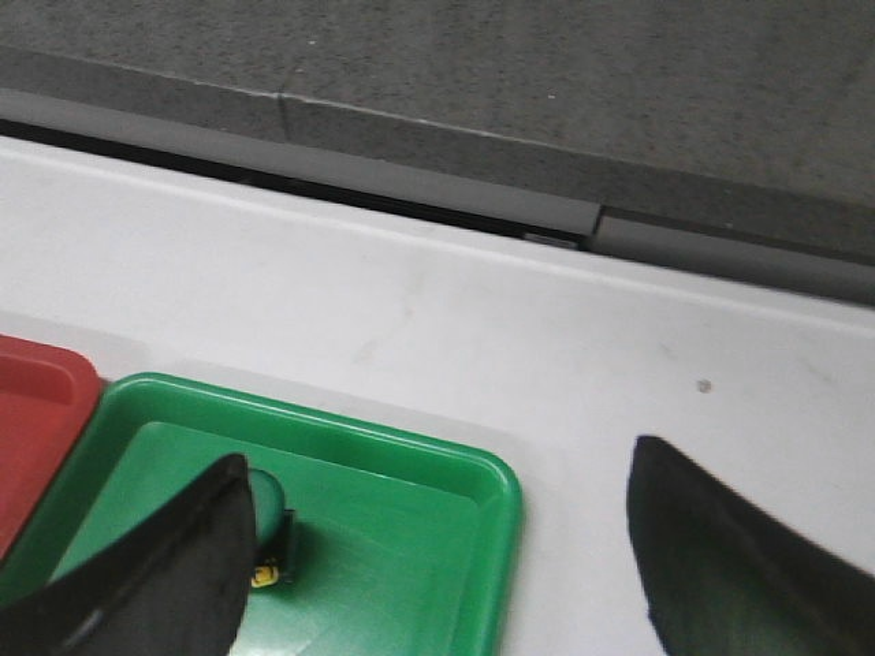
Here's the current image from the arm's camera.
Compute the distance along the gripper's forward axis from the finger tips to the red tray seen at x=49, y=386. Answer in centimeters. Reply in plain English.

Still 26.1 centimeters.

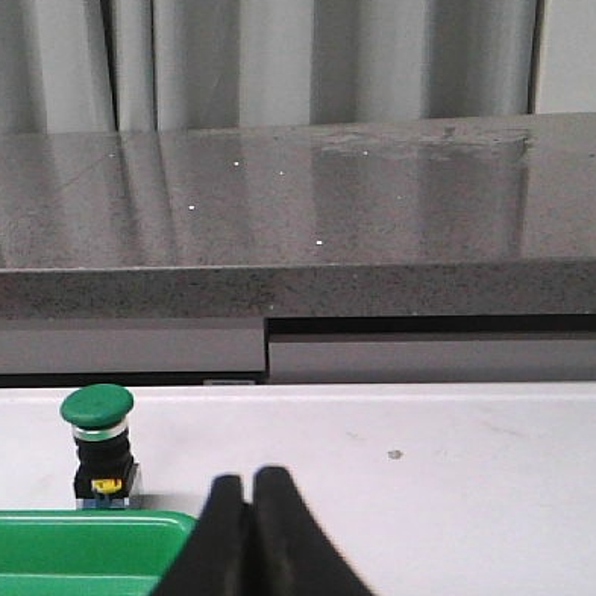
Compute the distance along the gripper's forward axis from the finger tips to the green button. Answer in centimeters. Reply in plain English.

Still 25.5 centimeters.

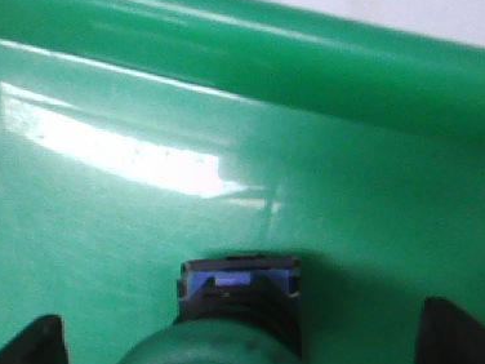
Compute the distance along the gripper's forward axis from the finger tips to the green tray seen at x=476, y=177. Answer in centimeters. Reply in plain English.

Still 6.2 centimeters.

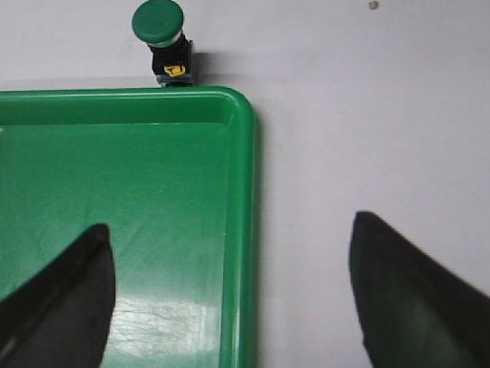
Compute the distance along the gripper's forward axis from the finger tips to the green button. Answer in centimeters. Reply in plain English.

Still 25.5 centimeters.

